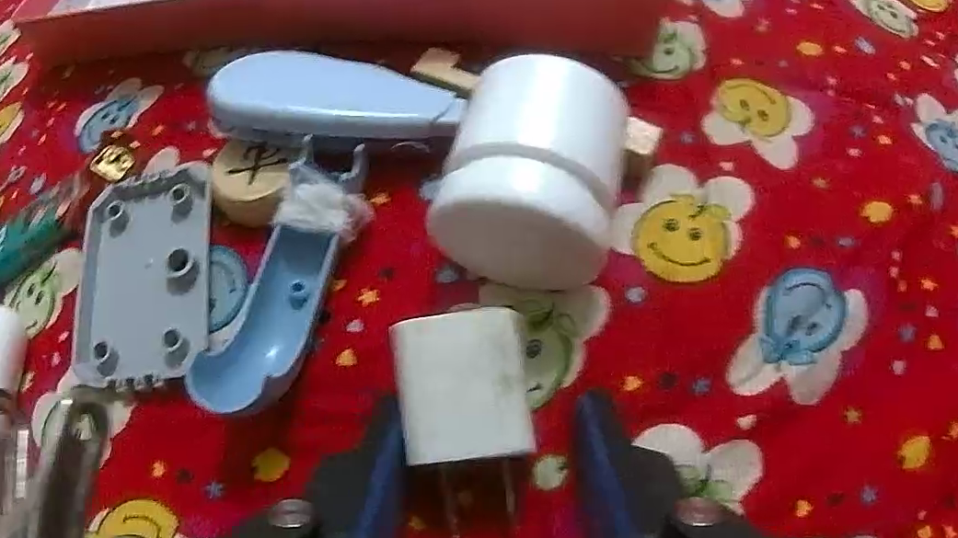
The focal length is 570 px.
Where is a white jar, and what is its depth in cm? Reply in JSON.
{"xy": [530, 185], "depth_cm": 11.3}
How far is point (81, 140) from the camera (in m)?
0.17
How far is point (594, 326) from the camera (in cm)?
13.4
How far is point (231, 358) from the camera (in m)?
0.12
